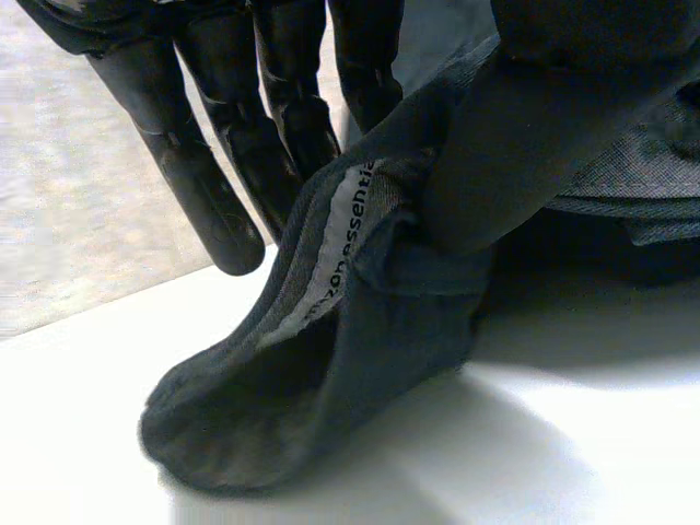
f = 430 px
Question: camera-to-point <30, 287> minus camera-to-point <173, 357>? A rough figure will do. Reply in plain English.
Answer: How much farther point <30, 287> is than point <173, 357> from the camera: 112 mm.

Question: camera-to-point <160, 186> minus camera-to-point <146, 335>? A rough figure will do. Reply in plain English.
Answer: How much farther point <160, 186> is than point <146, 335> from the camera: 113 mm.

